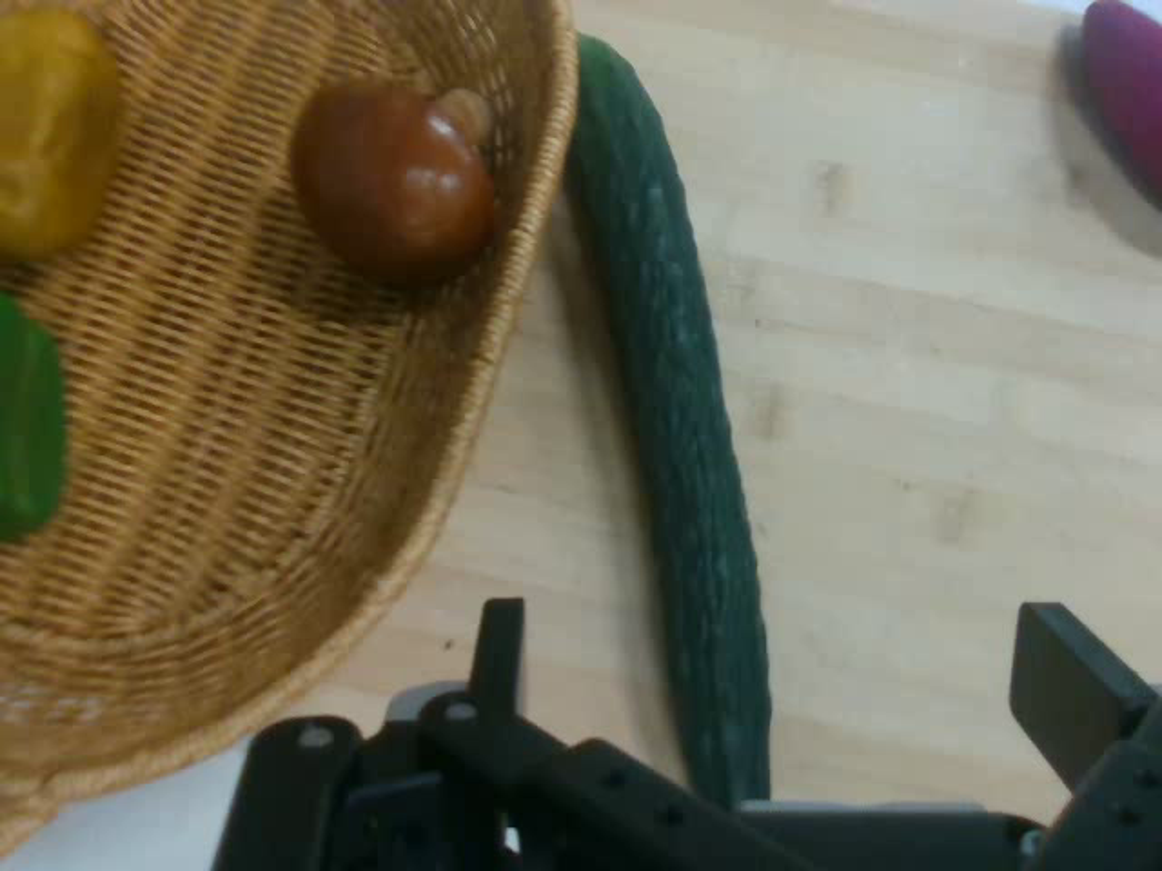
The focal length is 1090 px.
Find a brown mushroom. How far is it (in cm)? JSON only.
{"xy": [393, 182], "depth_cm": 35.6}
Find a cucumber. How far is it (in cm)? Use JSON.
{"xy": [627, 189], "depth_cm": 39.4}
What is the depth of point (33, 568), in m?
0.38
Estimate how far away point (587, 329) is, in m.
0.42
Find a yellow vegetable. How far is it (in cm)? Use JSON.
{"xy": [59, 71], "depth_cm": 37.5}
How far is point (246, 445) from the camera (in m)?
0.39
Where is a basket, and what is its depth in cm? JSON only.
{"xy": [276, 412], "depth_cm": 39.6}
